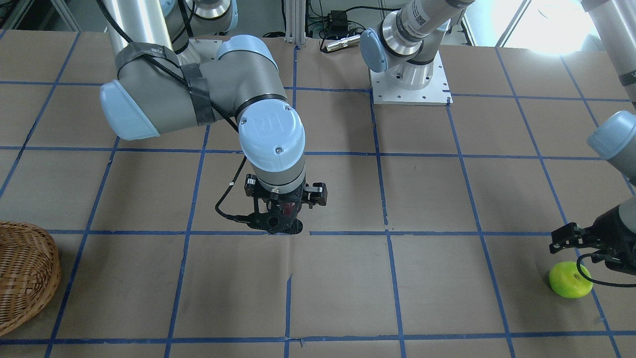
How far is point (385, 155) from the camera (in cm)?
98.4
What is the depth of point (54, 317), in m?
0.73
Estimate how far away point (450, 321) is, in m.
0.77
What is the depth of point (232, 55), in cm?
45.4
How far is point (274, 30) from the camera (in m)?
2.23
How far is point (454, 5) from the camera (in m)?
0.69
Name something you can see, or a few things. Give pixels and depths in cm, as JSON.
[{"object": "black power adapter", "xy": [336, 22], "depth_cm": 228.6}]
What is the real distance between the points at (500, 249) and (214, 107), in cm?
76.5
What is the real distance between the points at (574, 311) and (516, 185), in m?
0.33
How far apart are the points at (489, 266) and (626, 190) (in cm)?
49.5
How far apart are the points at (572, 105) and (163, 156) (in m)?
1.26
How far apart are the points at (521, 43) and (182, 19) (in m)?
2.45
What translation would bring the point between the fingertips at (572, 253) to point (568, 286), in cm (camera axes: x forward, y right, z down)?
1.3, 0.2, 7.5
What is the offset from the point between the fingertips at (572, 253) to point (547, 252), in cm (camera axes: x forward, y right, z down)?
11.4, 2.1, 2.1
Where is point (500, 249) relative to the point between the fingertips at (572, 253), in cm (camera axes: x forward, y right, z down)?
11.3, -9.7, 1.2
